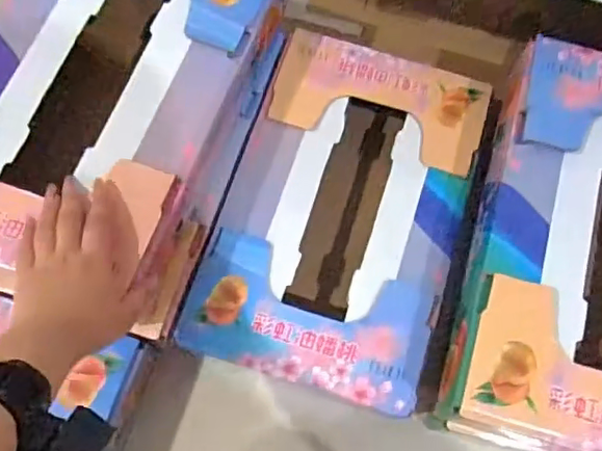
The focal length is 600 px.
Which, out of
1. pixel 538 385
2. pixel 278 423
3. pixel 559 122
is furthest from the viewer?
pixel 278 423

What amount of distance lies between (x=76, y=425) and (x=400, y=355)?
0.325 m

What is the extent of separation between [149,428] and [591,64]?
2.001 feet

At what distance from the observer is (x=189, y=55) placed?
603 millimetres

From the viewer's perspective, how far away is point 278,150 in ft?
2.242

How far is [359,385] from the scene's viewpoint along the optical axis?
1.988ft

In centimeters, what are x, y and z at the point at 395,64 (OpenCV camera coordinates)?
(11.2, -19.0, 70.9)

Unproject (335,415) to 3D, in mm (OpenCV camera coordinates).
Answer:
(39, 214, 680)

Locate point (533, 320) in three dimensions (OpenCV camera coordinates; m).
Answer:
(0.209, 0.086, 0.532)

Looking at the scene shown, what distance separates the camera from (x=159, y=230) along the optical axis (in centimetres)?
55.4

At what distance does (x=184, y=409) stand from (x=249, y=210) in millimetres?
238

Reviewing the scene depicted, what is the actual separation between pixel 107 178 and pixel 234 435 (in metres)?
0.325

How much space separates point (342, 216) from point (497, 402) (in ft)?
1.022

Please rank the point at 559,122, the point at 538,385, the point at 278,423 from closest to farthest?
the point at 538,385, the point at 559,122, the point at 278,423

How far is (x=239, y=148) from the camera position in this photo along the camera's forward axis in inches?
26.84

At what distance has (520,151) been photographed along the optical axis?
576 millimetres

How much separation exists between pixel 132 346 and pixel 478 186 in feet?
1.335

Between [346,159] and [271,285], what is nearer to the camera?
[271,285]

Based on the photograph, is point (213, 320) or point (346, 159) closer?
point (213, 320)

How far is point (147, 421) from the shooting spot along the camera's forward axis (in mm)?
684

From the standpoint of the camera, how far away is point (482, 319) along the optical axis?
527mm

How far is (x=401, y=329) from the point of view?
2.026 feet

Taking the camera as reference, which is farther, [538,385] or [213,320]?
[213,320]
